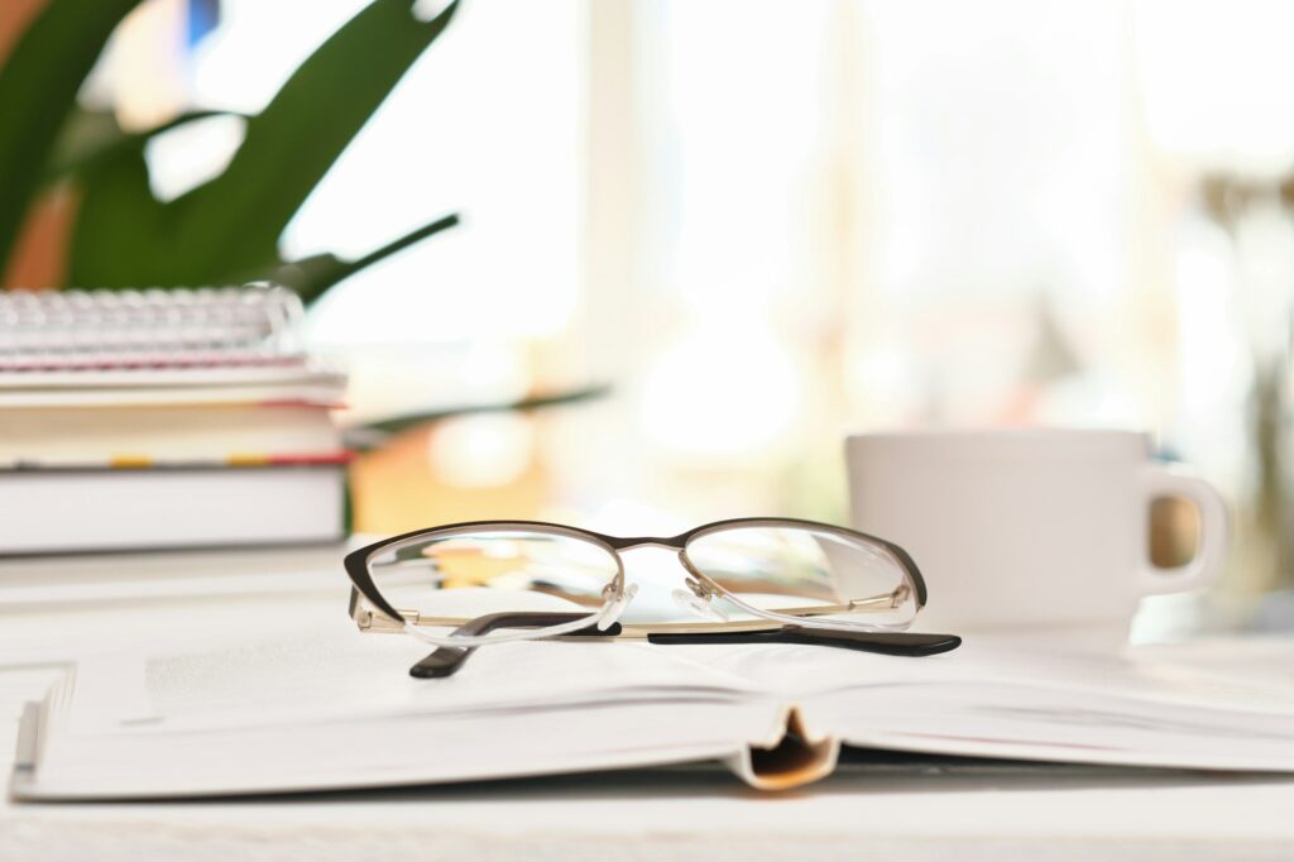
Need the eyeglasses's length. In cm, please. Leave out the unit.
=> 14.1
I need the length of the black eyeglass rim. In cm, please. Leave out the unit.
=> 12.8
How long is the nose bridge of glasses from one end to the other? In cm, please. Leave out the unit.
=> 1.8
